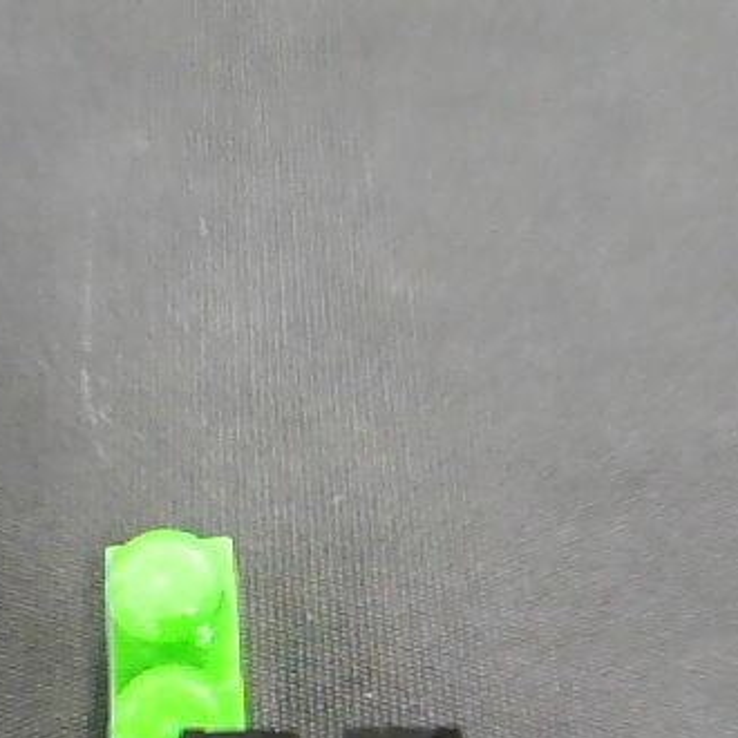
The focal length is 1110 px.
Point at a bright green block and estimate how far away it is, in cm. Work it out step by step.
Position in the image: (173, 593)
Edge pixels: (110, 672), (240, 669)
Size in the image = sqrt((240 - 110)^2 + (672 - 669)^2) = 130 px
Real size: about 3.1 cm
Distance from the camera = focal length * real size / size in the image = 1110 * 3.1 / 130 = 26.5 cm
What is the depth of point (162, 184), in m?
0.353
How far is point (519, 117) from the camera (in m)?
0.360
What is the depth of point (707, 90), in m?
0.362
